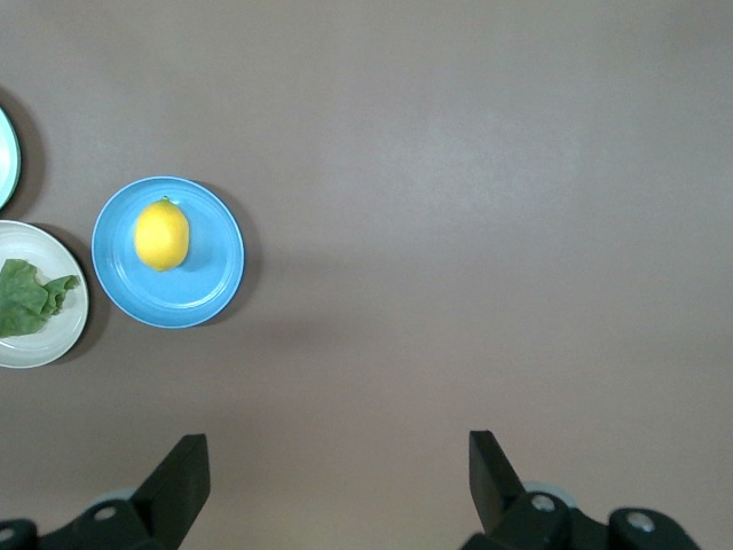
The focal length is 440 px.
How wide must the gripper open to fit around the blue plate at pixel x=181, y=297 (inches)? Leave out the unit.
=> 7.8
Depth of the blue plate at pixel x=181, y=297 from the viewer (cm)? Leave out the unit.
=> 59.5
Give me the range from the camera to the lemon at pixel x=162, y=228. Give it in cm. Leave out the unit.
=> 52.7
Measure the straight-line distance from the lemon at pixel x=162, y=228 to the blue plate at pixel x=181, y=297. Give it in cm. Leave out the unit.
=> 10.9
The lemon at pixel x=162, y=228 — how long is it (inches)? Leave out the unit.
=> 3.4
